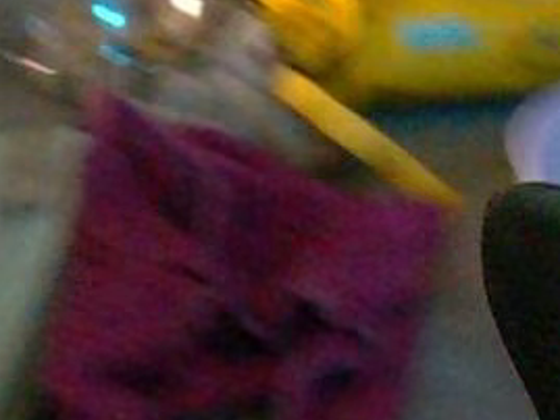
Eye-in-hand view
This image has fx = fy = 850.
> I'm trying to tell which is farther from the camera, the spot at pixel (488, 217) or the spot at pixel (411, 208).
the spot at pixel (411, 208)
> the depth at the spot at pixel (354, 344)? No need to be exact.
219 mm
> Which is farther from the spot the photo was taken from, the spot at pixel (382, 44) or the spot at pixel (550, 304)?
the spot at pixel (382, 44)
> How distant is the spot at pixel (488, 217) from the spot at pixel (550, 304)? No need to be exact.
17 mm
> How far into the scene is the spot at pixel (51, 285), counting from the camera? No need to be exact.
234 mm
